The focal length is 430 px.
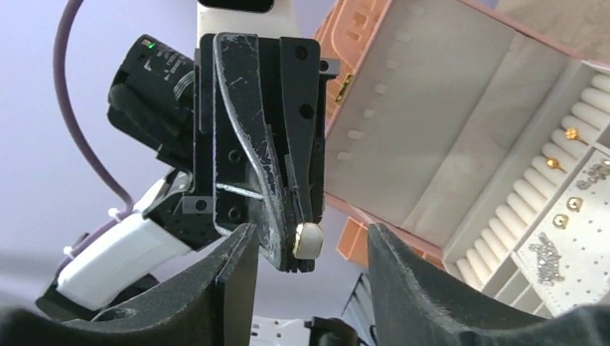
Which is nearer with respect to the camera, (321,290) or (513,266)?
(513,266)

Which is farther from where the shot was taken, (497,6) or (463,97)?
(497,6)

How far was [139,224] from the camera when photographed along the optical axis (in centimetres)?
38.4

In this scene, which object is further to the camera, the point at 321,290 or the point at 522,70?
the point at 321,290

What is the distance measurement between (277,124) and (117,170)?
0.66 metres

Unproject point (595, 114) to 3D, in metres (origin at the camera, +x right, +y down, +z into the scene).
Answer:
(0.232, -0.046, 0.337)

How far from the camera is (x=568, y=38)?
51.9 cm

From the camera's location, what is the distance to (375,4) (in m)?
0.44

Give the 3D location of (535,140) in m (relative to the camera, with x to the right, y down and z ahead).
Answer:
(0.207, -0.029, 0.380)

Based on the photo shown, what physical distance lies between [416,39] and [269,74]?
0.22 meters

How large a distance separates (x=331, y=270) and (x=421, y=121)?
49.2cm

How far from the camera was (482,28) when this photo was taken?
379 mm

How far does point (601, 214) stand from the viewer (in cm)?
28.4

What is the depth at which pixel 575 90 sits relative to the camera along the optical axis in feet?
1.18

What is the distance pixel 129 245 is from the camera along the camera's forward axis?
15.67 inches

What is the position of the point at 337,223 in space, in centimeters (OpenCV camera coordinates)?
(6.2, 9.6, 81.9)

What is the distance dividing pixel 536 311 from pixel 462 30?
24.2 cm

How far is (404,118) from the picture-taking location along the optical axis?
41.4 centimetres

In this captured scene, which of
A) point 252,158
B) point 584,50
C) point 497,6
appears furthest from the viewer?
point 497,6

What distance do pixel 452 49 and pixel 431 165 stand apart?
0.11m

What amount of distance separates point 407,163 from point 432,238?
88 millimetres

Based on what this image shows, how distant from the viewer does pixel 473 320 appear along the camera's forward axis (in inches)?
2.56

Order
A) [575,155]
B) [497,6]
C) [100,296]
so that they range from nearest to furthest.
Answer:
[575,155] → [100,296] → [497,6]
